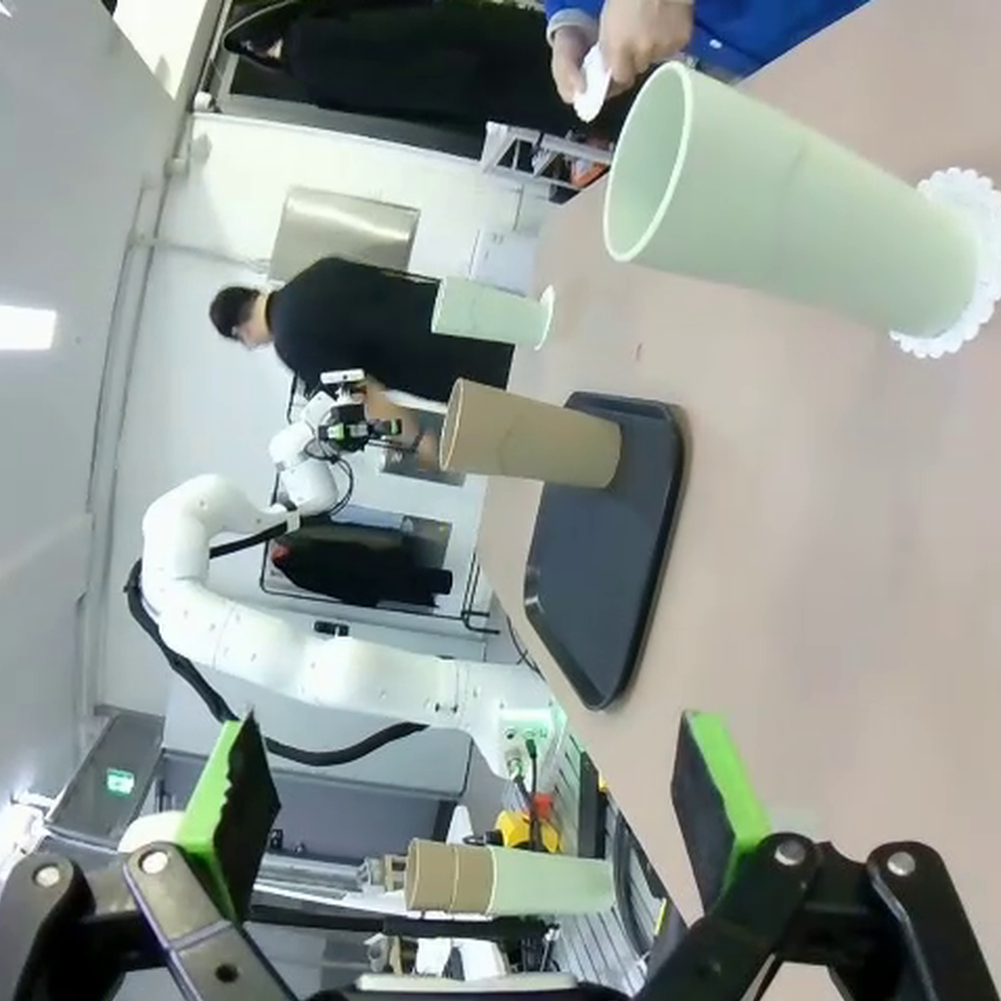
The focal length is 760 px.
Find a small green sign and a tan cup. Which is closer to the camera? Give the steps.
Small green sign: pixel (120, 780), depth ~ 441.6 cm
Tan cup: pixel (505, 434), depth ~ 66.4 cm
Comparison: 66.4 < 441.6
Closer: tan cup
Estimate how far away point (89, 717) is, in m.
4.412
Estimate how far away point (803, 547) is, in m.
0.392
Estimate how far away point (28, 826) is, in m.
3.342
